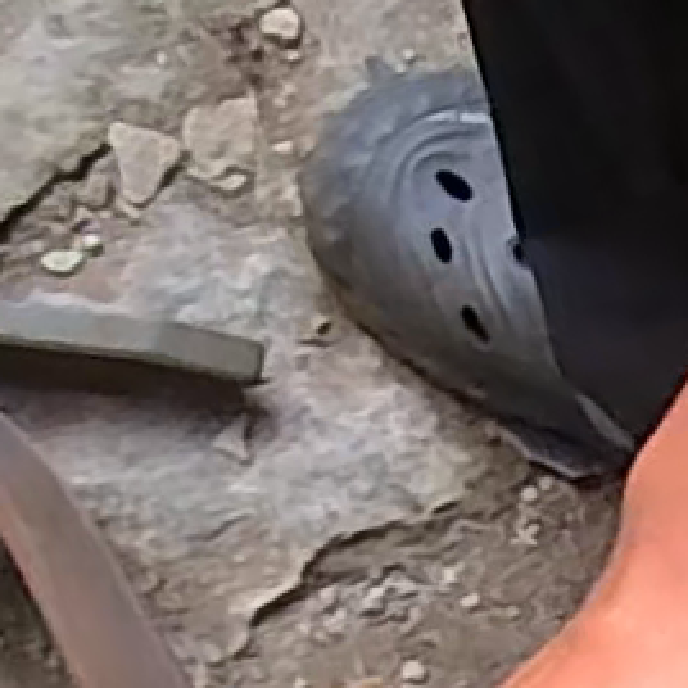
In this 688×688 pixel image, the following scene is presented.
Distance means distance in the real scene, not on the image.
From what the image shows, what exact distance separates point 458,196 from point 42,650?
23.3 centimetres

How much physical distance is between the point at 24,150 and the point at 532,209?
23.3cm

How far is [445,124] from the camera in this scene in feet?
1.927

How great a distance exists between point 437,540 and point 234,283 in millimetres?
128

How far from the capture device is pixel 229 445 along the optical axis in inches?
23.37

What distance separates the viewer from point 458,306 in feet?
1.867

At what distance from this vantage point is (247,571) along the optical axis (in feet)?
1.925

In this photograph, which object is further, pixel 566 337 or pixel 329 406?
pixel 329 406

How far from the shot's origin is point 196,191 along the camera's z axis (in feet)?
2.094

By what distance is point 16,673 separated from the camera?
0.586 meters

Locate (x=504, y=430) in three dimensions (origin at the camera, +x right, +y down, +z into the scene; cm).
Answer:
(6.2, 3.4, 60.7)

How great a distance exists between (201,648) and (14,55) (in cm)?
25.4

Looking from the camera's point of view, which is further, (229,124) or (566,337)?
(229,124)

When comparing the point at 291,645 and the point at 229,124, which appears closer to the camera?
the point at 291,645

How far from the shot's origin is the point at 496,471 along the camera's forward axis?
0.604 meters

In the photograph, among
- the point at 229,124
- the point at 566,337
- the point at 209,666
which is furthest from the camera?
the point at 229,124

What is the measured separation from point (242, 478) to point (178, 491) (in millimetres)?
25

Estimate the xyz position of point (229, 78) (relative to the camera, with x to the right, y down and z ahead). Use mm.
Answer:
(-47, -108, 652)

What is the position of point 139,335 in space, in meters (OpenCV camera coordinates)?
(-0.075, -0.003, 0.578)

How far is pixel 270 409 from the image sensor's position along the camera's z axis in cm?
59.8

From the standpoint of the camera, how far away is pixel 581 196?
0.475 m

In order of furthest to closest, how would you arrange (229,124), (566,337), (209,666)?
(229,124)
(209,666)
(566,337)

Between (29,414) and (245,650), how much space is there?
0.123m
